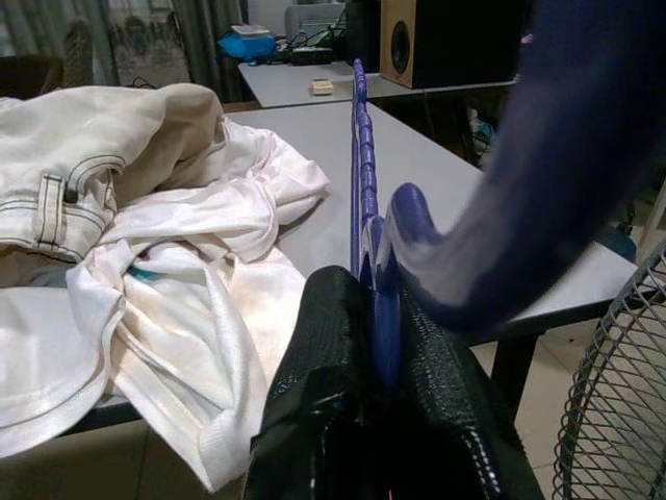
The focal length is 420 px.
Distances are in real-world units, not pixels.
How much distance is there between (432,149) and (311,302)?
22.09 inches

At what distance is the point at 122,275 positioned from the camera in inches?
10.72

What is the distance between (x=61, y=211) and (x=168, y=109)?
0.503ft

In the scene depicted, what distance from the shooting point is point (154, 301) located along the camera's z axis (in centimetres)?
25.6

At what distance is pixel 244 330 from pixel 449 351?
0.18 meters

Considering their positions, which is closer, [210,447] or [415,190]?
[415,190]

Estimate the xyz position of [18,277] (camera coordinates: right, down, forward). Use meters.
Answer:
(-0.191, 0.019, 0.257)

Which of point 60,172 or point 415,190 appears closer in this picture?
point 415,190

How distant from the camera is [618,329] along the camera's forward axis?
245 millimetres

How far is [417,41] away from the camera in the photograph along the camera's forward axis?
0.92 meters

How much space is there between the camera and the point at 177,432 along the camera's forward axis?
0.21 m

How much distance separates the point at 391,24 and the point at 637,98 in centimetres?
113.4

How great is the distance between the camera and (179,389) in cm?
22.1

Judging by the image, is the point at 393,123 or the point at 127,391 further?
the point at 393,123

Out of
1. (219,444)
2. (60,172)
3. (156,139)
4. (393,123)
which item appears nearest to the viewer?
(219,444)

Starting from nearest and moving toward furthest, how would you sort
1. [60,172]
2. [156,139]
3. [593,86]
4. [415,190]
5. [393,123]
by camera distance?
1. [593,86]
2. [415,190]
3. [60,172]
4. [156,139]
5. [393,123]

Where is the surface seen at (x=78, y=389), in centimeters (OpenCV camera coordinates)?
(-13.4, 7.6, 22.4)

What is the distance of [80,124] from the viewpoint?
1.021 feet

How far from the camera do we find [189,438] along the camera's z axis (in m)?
0.20

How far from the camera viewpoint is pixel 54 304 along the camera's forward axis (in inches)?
9.88

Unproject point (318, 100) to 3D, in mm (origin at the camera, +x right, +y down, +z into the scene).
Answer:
(-25, -315, 911)

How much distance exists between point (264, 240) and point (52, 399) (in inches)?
6.46

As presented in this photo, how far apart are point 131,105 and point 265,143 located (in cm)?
16.7
